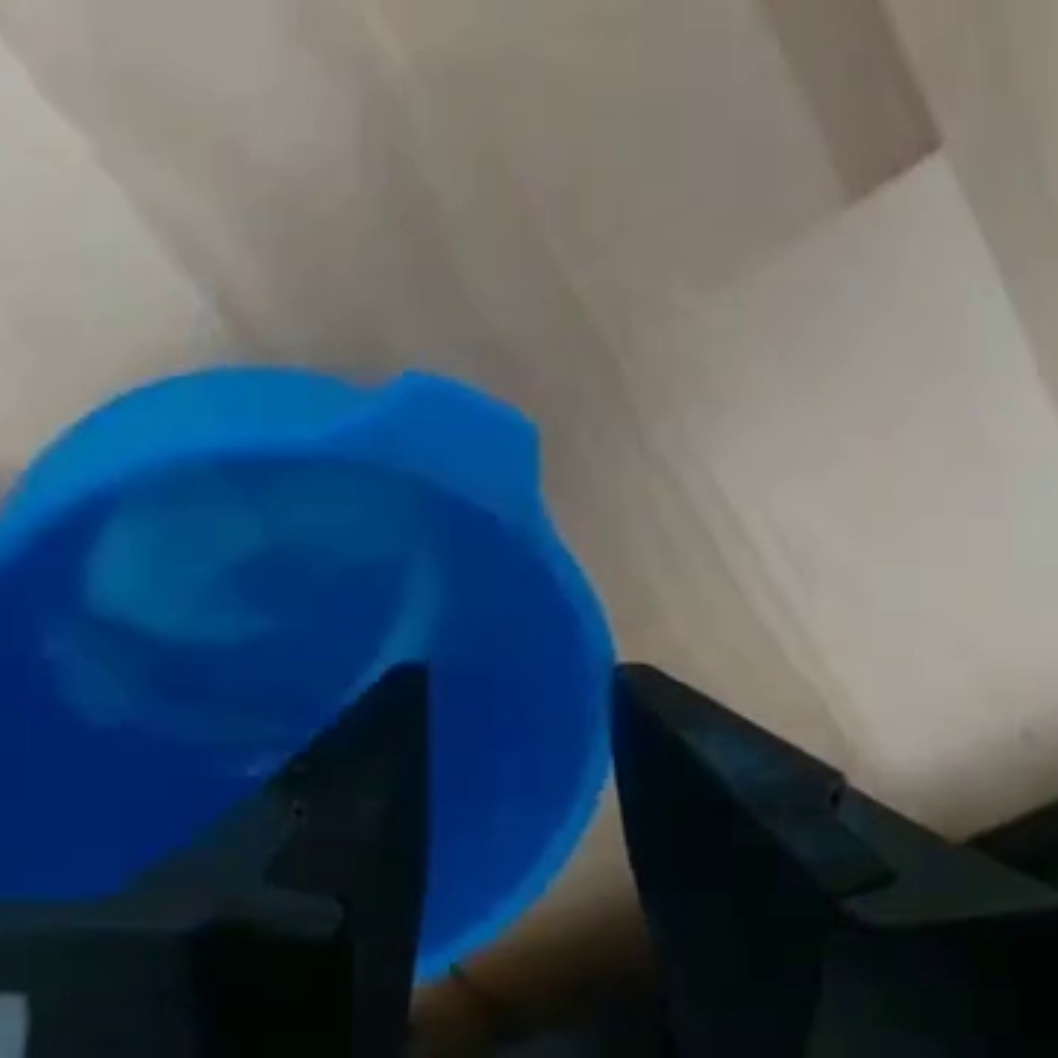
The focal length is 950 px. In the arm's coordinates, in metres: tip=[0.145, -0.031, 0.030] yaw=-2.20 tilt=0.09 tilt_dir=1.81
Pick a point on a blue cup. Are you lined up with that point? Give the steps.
Blue cup: at (268, 533)
Spot straight below the gripper: (524, 531)
Offset right in the image ≈ -0.040 m
Offset up in the image ≈ 0.002 m
Image right, in the arm's axes = (cos(yaw), sin(yaw)) = (cos(-2.20), sin(-2.20)) = (-0.589, -0.808)
Image up, in the arm's axes = (-sin(yaw), cos(yaw)) = (0.808, -0.589)
Move = offset right · image right + offset up · image up = -0.040 · (-0.589, -0.808) + 0.002 · (0.808, -0.589) = (0.025, 0.031) m
Goal = tip + move = (0.145, -0.031) + (0.025, 0.031) = (0.170, 0.000) m
Length of the move = √(0.025² + 0.031²) = 0.040 m
Lined up (within 0.02 m)? 0.040 ≥ 0.02, so no
